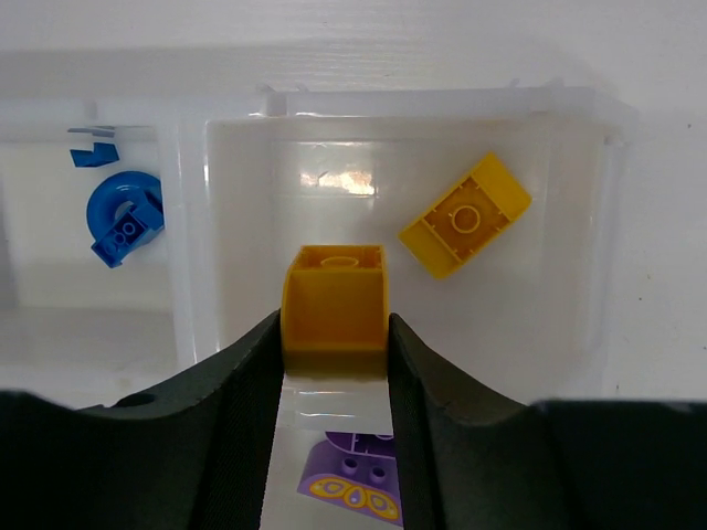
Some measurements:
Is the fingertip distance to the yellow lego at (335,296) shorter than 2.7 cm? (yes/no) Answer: Yes
